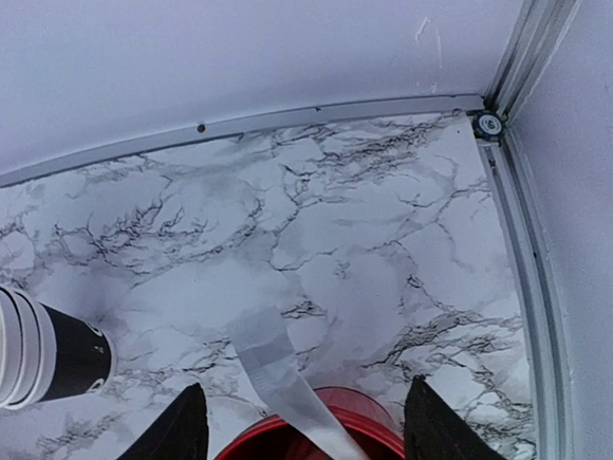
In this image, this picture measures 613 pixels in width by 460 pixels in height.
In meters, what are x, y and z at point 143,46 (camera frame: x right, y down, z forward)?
(-0.145, -0.163, 0.274)

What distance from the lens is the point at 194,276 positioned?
1.030ft

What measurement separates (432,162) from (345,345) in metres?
0.185

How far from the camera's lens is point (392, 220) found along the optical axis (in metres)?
0.312

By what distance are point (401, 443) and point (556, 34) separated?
13.36 inches

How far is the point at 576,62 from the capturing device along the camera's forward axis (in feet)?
0.759

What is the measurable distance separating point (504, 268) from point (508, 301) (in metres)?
0.030

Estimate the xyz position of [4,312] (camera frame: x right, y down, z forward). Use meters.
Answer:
(-0.187, 0.053, 0.168)

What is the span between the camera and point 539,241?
13.04 inches

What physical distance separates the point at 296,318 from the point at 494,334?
16.6cm

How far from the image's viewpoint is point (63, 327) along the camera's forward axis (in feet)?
0.754

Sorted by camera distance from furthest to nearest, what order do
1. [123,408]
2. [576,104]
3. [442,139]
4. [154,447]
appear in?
1. [442,139]
2. [123,408]
3. [576,104]
4. [154,447]

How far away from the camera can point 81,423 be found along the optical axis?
10.75 inches

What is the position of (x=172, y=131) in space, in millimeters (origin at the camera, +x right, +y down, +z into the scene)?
(-150, -110, 381)

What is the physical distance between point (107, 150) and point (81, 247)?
4.77 inches

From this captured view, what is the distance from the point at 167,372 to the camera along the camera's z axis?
0.938ft

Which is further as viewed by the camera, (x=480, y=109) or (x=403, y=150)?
(x=480, y=109)

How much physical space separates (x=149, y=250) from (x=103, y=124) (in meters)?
0.167

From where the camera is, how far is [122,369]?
0.952ft

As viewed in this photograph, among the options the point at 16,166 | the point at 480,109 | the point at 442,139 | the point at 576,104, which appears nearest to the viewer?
the point at 576,104

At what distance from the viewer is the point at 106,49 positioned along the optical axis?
267 mm

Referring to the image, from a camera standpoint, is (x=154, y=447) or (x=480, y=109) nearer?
(x=154, y=447)

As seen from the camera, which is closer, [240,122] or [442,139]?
[442,139]
